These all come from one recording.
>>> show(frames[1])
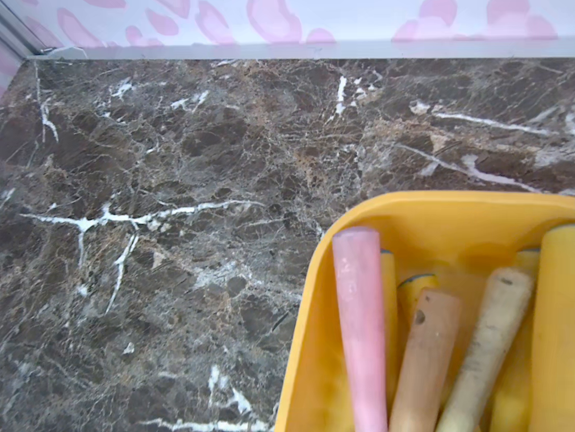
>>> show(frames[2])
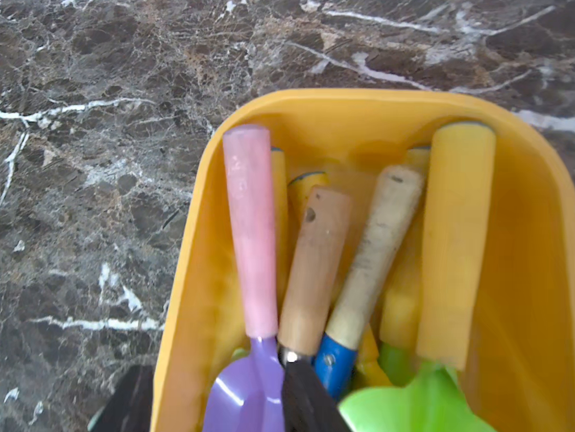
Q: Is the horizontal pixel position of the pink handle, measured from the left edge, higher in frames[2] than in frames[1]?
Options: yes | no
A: no
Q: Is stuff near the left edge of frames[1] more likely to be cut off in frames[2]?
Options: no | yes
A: yes
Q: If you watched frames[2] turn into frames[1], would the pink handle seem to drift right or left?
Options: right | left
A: right
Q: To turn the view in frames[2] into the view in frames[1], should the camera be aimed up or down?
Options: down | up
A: up
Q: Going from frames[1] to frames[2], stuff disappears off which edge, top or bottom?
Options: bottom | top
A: top
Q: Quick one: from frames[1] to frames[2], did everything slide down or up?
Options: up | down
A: up
